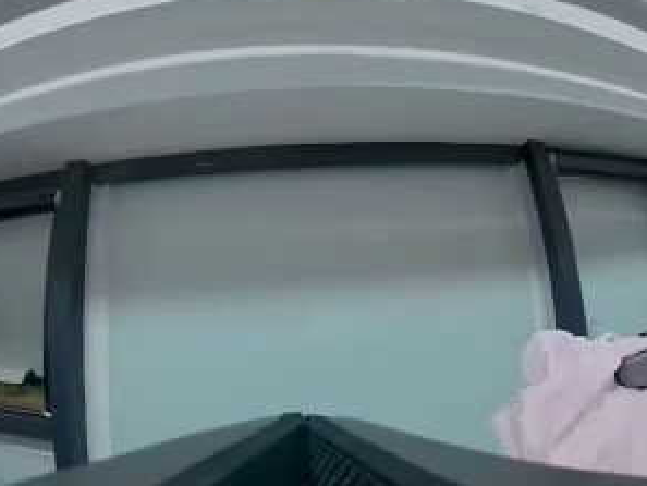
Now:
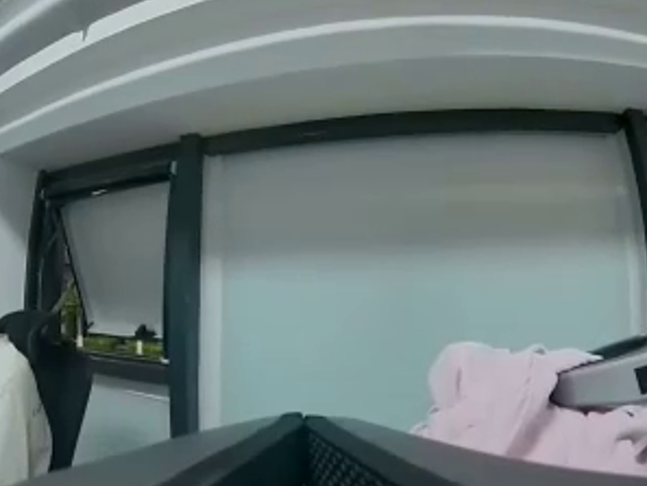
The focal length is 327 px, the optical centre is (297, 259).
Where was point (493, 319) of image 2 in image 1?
[396, 356]
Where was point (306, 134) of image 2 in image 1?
[199, 164]
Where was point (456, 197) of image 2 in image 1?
[354, 232]
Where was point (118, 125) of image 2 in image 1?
[1, 148]
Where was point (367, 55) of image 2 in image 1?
[259, 83]
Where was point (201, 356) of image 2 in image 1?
[87, 406]
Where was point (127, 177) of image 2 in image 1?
[11, 206]
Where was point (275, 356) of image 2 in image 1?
[167, 405]
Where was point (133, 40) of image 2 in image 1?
[23, 56]
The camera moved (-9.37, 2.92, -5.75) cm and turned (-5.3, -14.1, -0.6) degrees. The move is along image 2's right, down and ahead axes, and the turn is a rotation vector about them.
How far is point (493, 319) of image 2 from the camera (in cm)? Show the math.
Match in image 1: (396, 356)
Lens distortion: too large to triangulate
Depth ≈ 98.3 cm
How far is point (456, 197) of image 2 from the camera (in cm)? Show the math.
Match in image 1: (354, 232)
Lens distortion: too large to triangulate
Depth ≈ 105.9 cm
